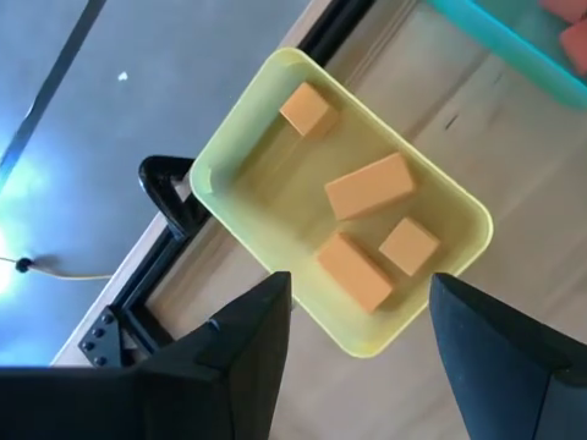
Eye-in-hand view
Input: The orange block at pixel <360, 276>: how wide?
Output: 3.1 cm
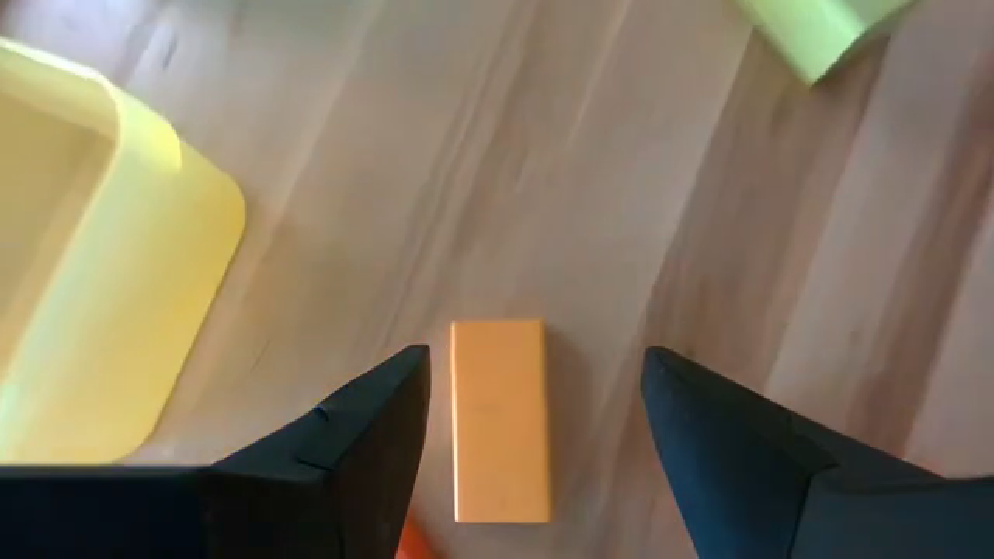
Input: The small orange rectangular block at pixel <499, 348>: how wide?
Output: 2.7 cm
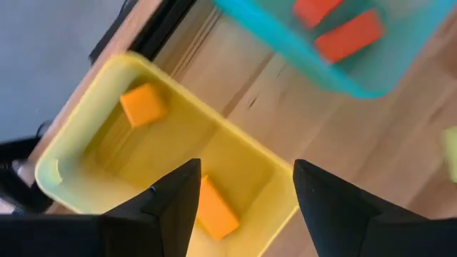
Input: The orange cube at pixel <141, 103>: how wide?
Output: 3.3 cm
